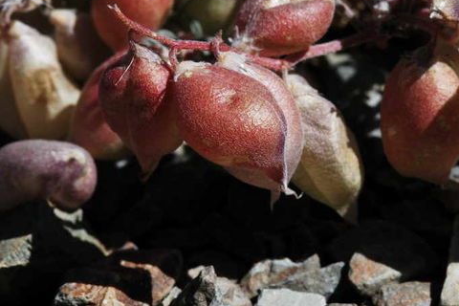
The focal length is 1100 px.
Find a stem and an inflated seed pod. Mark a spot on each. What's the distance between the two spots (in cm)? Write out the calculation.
Stem: at (251, 58), depth ~ 16.6 cm
Inflated seed pod: at (326, 150), depth ~ 17.4 cm
Offset in the image plane ~ 1.8 cm
Depth offset = 17.4 - 16.6 = 0.8 cm
Straight-line distance = sqrt(offset in the image plane**2 + depth offset**2) = sqrt(1.8**2 + 0.8**2) = 2.0 cm
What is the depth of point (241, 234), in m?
0.189
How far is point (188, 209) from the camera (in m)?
0.197
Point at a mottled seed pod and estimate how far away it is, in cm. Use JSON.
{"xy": [279, 98], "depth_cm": 16.2}
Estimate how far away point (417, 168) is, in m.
0.174
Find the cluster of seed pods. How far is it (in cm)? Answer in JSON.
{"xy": [227, 94], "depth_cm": 15.3}
